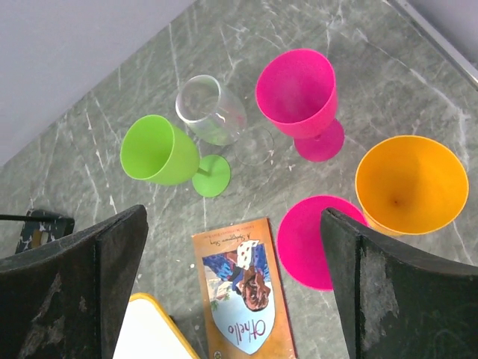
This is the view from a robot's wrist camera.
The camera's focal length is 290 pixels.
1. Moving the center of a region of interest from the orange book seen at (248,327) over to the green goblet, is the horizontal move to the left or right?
Left
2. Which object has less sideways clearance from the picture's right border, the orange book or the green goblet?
The orange book
